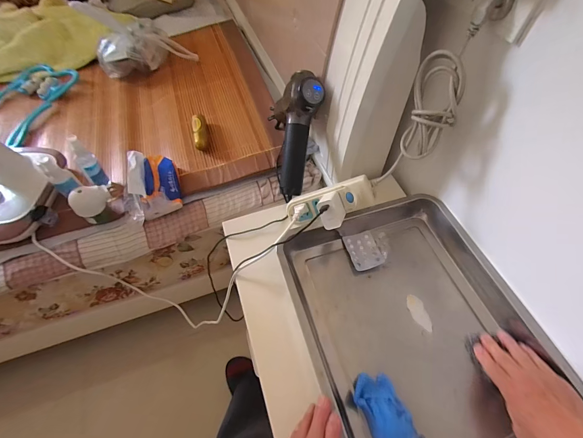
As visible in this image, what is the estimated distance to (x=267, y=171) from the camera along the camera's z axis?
0.72 metres

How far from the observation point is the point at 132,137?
0.84 m

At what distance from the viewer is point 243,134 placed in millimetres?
772

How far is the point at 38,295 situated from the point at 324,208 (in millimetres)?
700

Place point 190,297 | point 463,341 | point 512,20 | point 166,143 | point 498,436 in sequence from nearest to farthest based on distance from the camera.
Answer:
point 512,20 → point 498,436 → point 463,341 → point 166,143 → point 190,297

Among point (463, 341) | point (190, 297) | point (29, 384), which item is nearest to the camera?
point (463, 341)

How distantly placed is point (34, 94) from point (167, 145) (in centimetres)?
52.1

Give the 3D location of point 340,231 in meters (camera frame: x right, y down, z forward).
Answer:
(0.100, 0.026, 0.586)

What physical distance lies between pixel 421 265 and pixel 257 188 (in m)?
0.40

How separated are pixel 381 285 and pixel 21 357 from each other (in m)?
1.06

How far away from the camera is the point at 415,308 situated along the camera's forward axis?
50.5cm

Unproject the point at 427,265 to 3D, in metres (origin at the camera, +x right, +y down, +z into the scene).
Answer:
(0.261, 0.088, 0.543)

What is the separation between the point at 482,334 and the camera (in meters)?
0.47

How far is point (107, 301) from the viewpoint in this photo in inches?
30.17

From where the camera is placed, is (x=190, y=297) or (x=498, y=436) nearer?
(x=498, y=436)

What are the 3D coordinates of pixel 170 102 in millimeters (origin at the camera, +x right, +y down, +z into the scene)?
(-364, -353, 884)

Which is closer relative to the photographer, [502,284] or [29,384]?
[502,284]

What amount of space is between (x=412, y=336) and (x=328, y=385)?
0.568ft

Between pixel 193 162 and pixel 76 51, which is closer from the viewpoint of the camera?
pixel 193 162

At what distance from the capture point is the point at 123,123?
2.880 ft

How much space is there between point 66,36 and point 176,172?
0.77 m

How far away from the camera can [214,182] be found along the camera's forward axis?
0.70m

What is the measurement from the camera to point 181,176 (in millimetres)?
709
